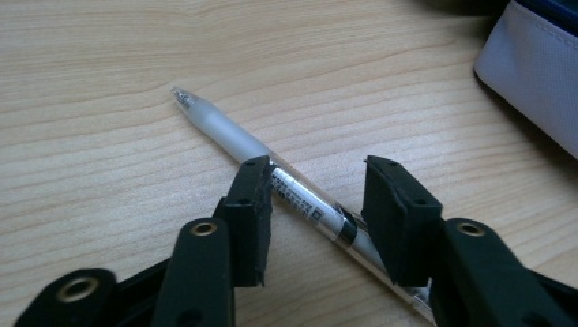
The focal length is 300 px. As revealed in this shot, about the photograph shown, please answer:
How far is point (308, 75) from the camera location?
0.147 m

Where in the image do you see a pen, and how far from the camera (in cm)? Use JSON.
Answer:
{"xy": [286, 190], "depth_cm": 11.0}

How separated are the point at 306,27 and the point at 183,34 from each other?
0.066m

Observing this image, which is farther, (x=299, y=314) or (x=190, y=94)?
(x=190, y=94)

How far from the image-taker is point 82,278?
0.185ft

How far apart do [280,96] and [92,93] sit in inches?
3.34

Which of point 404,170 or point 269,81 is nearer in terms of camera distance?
point 404,170

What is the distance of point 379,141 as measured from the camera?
0.132 meters

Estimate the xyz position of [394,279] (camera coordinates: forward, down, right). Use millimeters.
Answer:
(75, 29, 27)

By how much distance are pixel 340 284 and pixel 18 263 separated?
0.358ft

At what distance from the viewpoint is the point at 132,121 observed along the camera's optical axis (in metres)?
0.127

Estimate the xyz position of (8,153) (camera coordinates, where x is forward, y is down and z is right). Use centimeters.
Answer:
(11.6, -0.4, -11.1)

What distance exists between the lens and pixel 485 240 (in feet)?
0.204

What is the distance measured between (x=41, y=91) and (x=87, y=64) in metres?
0.023

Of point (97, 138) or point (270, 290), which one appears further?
point (97, 138)

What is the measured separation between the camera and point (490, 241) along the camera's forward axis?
2.44 inches

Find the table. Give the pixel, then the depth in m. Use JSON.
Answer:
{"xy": [102, 136], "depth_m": 0.123}

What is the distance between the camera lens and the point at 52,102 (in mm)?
128

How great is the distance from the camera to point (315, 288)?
0.102 metres
